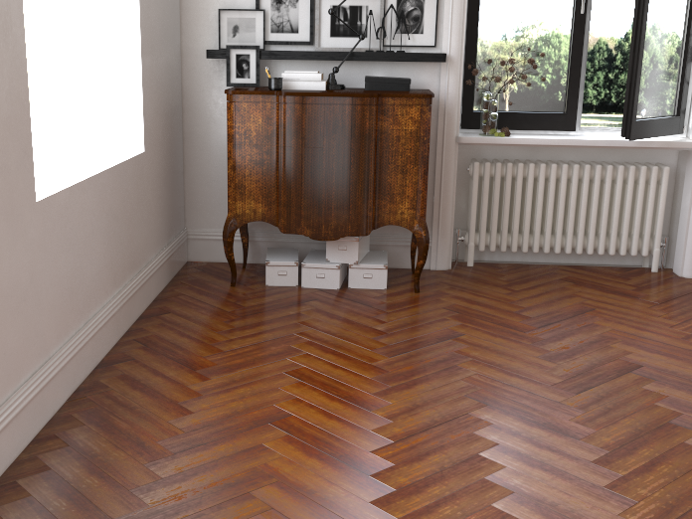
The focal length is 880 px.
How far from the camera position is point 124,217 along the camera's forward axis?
4.55m

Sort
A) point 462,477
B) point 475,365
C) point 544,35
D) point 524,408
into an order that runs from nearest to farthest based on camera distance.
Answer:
point 462,477 → point 524,408 → point 475,365 → point 544,35

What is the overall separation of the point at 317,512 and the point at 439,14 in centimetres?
375

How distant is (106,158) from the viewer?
459 centimetres

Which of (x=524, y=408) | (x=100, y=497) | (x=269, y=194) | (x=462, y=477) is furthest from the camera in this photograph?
(x=269, y=194)

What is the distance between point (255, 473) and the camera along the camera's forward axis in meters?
3.10

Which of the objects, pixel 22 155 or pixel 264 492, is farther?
pixel 22 155

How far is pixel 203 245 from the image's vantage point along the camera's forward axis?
6067 millimetres

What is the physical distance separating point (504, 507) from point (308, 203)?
8.92 ft

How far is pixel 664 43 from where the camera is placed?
5.65 metres

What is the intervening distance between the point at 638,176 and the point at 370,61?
6.52 feet

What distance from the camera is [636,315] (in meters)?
5.12

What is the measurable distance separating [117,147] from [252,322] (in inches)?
49.0

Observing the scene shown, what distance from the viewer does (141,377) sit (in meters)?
3.96

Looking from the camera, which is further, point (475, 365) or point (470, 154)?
point (470, 154)

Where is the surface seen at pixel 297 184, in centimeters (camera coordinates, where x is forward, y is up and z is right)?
(525, 45, -29)

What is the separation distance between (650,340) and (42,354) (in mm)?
3070

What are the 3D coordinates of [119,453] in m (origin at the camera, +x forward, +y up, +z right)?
(3.21, -0.72, -0.84)

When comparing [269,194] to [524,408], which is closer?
[524,408]

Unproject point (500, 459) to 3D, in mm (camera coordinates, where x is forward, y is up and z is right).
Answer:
(3273, -742, 571)

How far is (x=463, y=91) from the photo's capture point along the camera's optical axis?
6.03 m

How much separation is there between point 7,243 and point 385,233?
3293 mm

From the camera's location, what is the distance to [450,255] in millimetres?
6044
